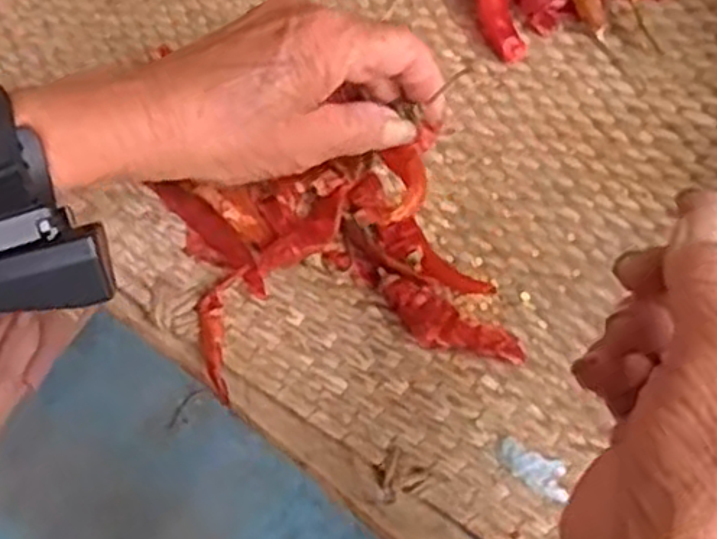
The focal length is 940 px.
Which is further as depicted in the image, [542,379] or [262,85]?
[542,379]

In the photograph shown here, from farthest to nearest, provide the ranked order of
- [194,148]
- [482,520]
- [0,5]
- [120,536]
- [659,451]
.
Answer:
[120,536] > [0,5] > [482,520] > [194,148] > [659,451]

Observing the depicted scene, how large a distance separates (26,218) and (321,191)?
136mm

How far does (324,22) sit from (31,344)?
19.30 inches

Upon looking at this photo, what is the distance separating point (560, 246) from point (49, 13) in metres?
0.277

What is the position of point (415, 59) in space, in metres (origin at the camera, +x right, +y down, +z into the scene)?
(0.022, -0.083, 0.370)

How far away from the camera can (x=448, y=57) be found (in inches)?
18.89

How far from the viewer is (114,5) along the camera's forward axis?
18.57 inches

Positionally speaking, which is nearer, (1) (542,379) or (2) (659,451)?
(2) (659,451)

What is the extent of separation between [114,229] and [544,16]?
9.96 inches

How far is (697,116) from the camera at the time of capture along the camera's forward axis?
48.1 cm

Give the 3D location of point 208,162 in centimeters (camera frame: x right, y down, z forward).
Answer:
(-5.6, -4.0, 34.3)

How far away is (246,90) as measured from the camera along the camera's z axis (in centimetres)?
33.6

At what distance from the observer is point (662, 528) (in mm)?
228

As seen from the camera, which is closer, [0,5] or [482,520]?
[482,520]

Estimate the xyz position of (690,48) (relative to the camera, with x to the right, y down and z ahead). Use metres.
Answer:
(0.175, -0.118, 0.503)

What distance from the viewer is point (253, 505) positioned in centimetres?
75.8

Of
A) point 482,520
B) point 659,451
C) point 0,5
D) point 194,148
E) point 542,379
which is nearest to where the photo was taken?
point 659,451

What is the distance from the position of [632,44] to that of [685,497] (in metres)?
0.335

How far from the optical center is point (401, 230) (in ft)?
1.379

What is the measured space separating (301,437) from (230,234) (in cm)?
9.3

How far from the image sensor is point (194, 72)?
1.103 feet

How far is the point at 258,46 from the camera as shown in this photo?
0.341 metres
